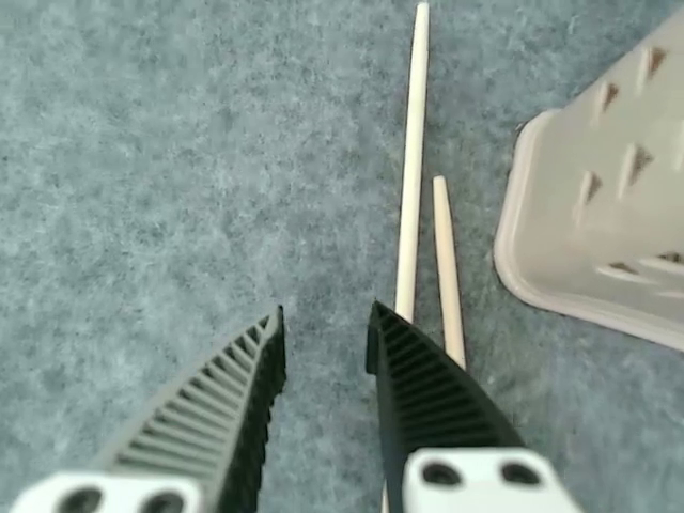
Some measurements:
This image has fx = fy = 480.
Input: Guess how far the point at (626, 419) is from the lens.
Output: About 16.7 centimeters from the camera.
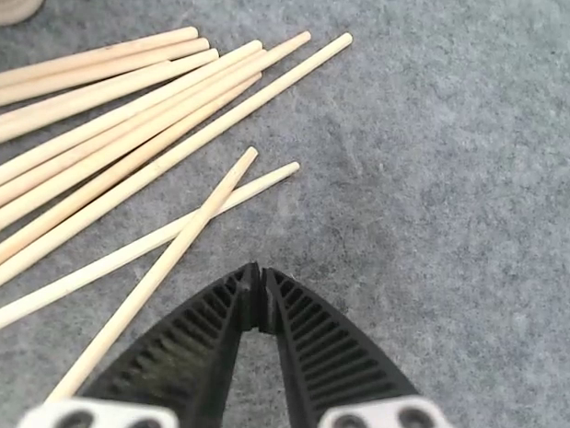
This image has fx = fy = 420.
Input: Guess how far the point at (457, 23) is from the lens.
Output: About 22.8 centimeters from the camera.
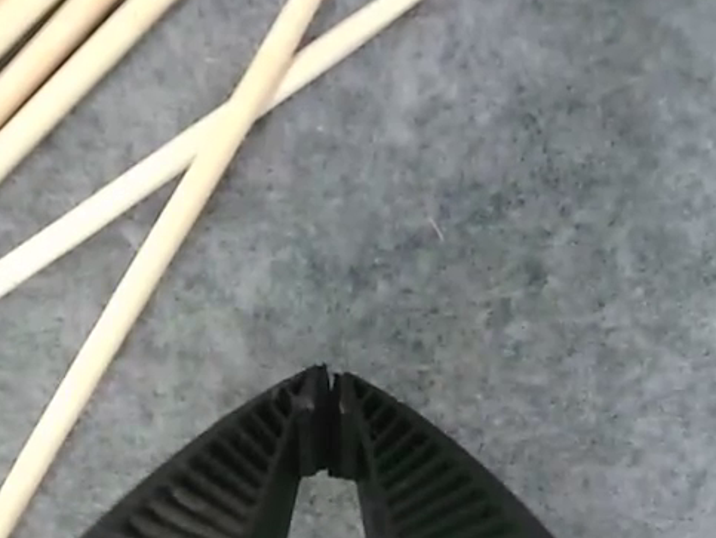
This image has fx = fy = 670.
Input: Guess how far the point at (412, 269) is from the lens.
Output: About 14.8 centimeters from the camera.
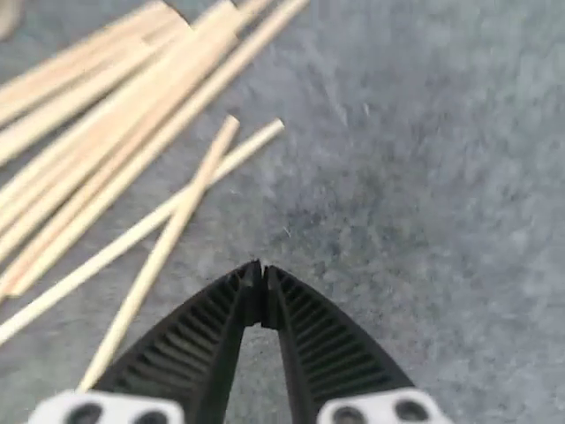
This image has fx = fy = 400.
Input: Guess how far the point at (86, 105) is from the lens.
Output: About 16.7 centimeters from the camera.
